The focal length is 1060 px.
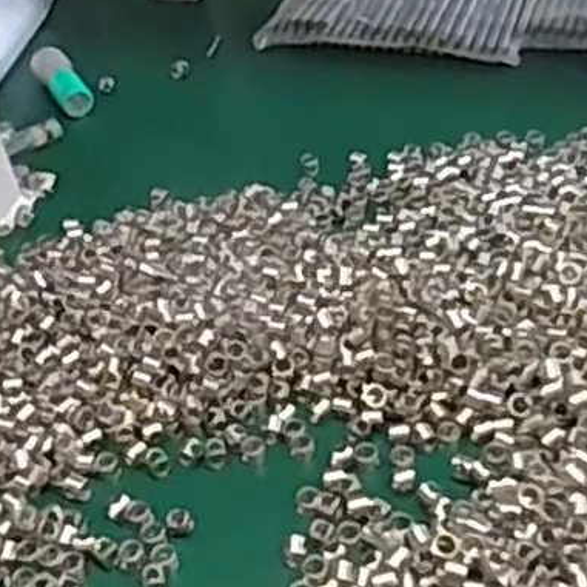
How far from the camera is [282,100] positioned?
729mm

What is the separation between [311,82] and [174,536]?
0.393m

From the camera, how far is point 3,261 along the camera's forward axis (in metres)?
0.595

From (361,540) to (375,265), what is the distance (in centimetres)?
16.5

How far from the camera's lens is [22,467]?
0.468m

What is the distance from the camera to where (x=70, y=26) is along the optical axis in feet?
2.748

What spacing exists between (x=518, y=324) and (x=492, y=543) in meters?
0.113

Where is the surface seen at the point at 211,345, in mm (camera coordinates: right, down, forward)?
(-38, 24, 494)

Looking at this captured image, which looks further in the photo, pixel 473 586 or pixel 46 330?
pixel 46 330

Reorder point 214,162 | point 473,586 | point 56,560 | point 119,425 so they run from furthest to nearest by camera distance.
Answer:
1. point 214,162
2. point 119,425
3. point 56,560
4. point 473,586

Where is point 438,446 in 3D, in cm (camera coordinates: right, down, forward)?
(6.2, 6.5, 45.3)

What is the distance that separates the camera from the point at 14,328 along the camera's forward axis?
532mm

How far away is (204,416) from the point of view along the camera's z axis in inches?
18.82

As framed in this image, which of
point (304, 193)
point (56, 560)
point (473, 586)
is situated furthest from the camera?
point (304, 193)

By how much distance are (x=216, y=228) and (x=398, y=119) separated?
7.02 inches

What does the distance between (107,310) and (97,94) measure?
25.3 cm

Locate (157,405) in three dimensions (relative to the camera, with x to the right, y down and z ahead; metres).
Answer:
(-0.061, 0.051, 0.485)

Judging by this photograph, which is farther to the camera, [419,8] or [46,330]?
[419,8]

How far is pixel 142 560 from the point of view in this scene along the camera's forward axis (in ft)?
1.408

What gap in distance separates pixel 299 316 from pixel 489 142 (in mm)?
198

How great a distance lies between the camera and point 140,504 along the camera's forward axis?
45.1 cm

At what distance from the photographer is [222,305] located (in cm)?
51.0

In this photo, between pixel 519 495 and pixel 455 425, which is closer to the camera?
pixel 519 495
